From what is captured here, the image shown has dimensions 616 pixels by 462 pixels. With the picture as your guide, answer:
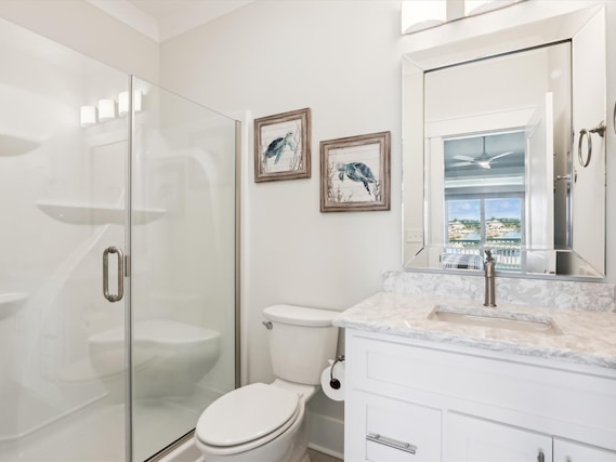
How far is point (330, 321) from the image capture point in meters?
1.59

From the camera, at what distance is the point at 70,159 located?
149 cm

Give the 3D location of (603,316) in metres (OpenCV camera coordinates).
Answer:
(1.03, 0.30, 1.13)

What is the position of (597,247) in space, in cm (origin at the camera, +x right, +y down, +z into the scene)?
(107, 6, 121)

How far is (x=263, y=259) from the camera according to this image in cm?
199

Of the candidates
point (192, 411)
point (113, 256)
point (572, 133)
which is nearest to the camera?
point (572, 133)

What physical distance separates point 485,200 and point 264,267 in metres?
1.22

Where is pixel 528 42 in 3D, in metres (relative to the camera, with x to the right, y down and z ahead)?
(0.89, -0.75, 1.31)

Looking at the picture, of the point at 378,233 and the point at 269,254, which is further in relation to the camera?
the point at 269,254

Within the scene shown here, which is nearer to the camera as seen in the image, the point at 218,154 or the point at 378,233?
the point at 378,233

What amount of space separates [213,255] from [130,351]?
0.63 meters

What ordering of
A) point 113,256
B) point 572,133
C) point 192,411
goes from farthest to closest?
point 192,411
point 113,256
point 572,133

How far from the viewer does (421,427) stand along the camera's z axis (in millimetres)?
1002

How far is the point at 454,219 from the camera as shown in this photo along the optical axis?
1.47 meters

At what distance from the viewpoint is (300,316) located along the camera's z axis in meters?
1.64

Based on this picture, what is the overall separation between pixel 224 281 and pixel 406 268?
42.6 inches

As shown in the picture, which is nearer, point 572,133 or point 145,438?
point 572,133

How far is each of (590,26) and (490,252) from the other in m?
0.91

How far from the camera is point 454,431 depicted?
0.95 metres

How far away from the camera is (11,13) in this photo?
1707 millimetres

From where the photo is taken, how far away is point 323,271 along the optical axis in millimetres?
1785

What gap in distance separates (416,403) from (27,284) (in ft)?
5.11

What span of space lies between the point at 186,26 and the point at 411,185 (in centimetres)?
190
